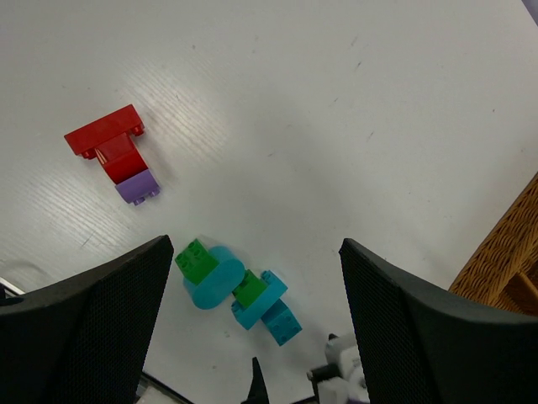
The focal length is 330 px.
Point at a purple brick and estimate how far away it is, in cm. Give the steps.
Location: (136, 188)
Edge pixels: (122, 197), (154, 180)
Span in pixels = √((154 − 122)² + (197 − 180)²) = 36 px
True span ≈ 3.1 cm
Distance = focal length × true span ÷ span in pixels = 330 × 3.1 ÷ 36 = 28.4 cm
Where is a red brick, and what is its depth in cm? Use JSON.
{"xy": [110, 143], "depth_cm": 28.7}
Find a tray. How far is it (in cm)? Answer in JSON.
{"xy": [504, 262], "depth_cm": 42.6}
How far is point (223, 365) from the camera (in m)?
0.382
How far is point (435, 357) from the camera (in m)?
0.066
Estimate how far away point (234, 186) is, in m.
0.372
